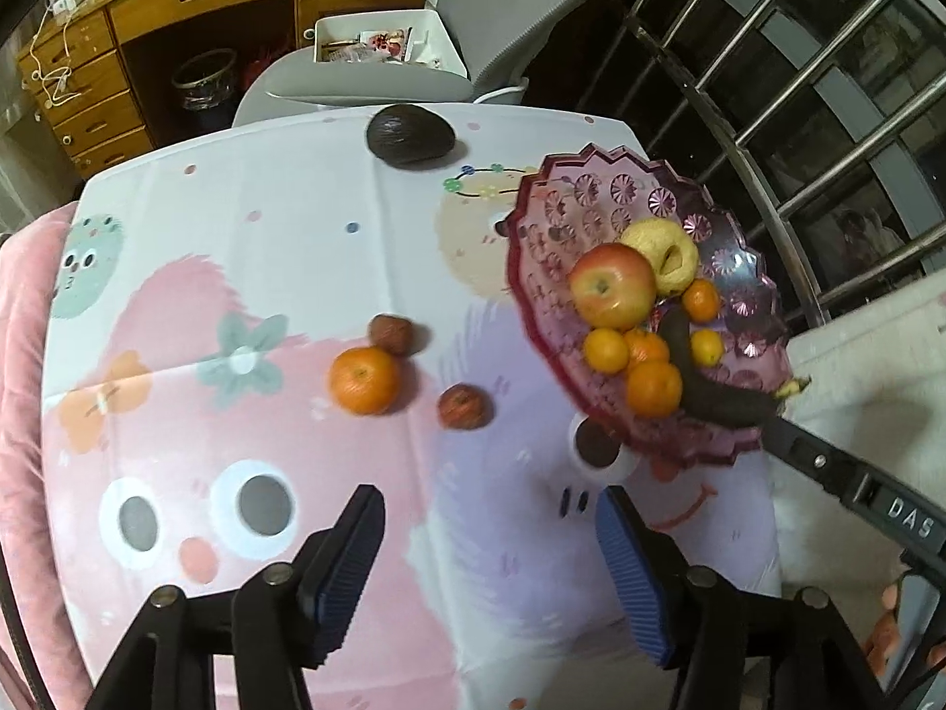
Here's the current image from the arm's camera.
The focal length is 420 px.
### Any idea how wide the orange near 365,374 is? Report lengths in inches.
2

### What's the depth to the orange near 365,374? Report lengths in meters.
0.25

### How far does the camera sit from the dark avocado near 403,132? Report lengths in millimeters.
293

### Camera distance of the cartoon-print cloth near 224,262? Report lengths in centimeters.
27

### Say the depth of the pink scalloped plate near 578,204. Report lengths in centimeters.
32

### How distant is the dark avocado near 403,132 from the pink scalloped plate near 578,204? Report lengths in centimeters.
16

